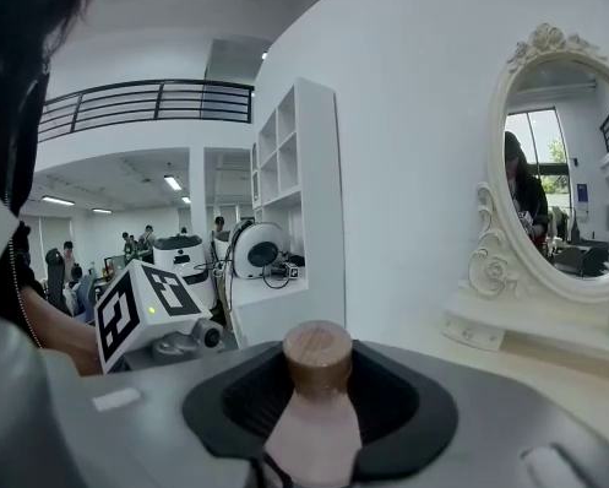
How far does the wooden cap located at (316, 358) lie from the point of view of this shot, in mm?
78
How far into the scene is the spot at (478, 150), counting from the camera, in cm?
37.8
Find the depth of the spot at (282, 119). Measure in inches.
42.3
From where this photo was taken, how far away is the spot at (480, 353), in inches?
11.6
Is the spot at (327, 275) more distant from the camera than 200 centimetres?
no
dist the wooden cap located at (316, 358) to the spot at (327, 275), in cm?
91.7
